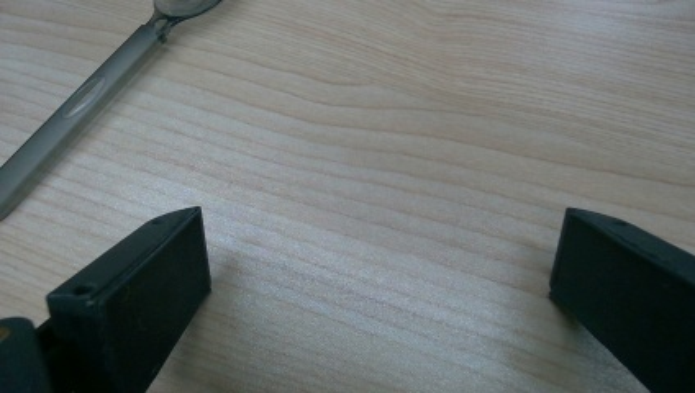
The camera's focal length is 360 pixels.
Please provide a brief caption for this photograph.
Gripper jaws near a grey spoon on wood grain
Which is closer to where the photo was taken from, pixel <458, 243> or pixel <192, 266>?
pixel <192, 266>
the spoon located at <81, 99> vs pixel <636, 252>, which is further away
the spoon located at <81, 99>
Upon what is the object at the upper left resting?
A light wood-grain surface
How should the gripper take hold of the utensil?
Close the jaws gently across the narrow width of its handle.
